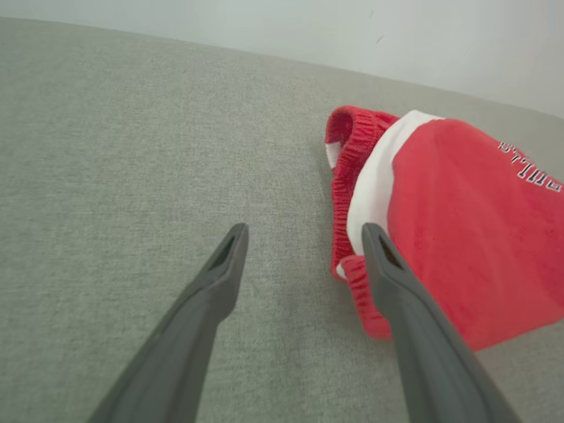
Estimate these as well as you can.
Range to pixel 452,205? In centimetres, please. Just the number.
14.7

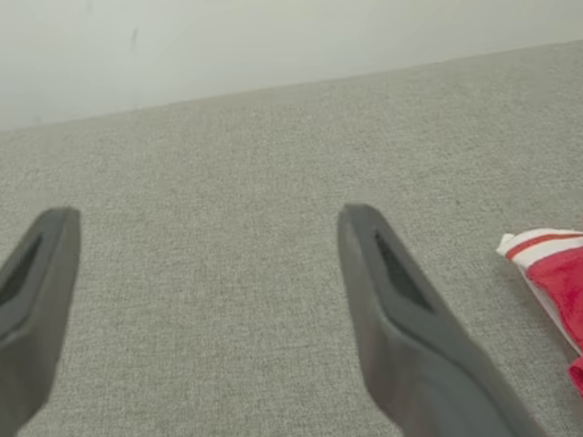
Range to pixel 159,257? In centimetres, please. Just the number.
30.7

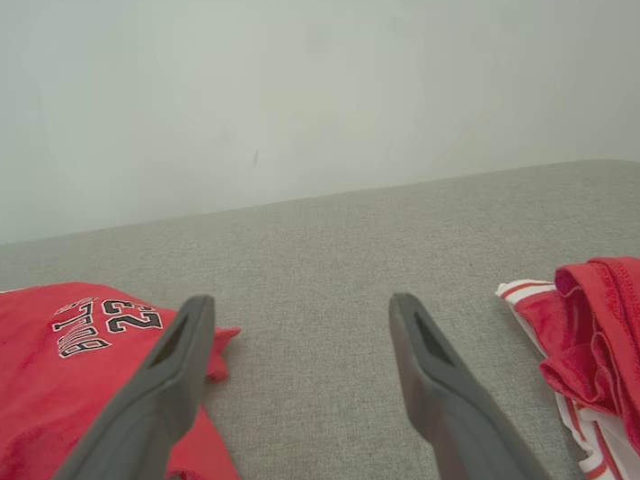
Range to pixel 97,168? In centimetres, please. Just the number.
60.8

